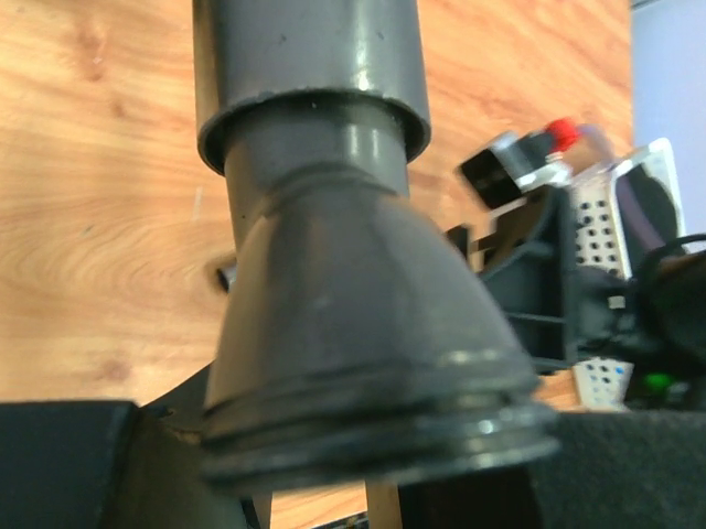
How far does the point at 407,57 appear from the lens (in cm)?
11.6

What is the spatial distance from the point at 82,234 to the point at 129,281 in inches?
1.35

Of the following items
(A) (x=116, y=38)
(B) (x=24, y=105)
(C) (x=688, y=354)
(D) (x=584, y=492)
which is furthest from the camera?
(C) (x=688, y=354)

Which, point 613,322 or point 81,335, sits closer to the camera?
point 81,335

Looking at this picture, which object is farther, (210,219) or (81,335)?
(210,219)

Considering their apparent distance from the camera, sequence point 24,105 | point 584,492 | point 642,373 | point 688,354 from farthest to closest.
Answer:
point 642,373 → point 688,354 → point 24,105 → point 584,492

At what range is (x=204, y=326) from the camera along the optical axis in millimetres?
279

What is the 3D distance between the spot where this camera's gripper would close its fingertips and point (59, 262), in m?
0.16

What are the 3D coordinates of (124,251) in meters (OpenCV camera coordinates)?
(-0.124, -0.007, 0.250)

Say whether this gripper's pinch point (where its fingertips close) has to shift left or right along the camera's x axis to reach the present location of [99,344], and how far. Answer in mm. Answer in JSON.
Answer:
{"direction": "left", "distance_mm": 122}

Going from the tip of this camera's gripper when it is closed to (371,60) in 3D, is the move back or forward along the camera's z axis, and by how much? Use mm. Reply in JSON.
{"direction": "back", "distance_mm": 43}

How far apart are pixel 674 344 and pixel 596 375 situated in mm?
311

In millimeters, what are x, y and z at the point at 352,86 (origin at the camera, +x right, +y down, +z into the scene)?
(0, -38, 101)

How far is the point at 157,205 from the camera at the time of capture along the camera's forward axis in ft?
0.86

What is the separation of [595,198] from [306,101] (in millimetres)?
476

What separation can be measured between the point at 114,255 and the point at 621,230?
522 mm

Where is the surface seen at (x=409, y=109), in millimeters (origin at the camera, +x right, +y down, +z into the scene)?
(13, -36, 113)

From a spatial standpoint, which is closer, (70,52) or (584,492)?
(584,492)

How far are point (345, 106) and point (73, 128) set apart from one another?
0.652 feet

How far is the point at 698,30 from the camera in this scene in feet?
2.60

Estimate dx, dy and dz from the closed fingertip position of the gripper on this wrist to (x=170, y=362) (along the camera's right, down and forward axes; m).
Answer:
(-0.094, 0.036, 0.116)

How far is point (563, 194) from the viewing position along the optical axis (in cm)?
26.4

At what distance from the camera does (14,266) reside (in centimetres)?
21.6

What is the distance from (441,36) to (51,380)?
42.0 cm

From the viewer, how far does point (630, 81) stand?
77.8cm

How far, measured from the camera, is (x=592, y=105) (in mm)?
674

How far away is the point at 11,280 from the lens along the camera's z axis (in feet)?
0.70
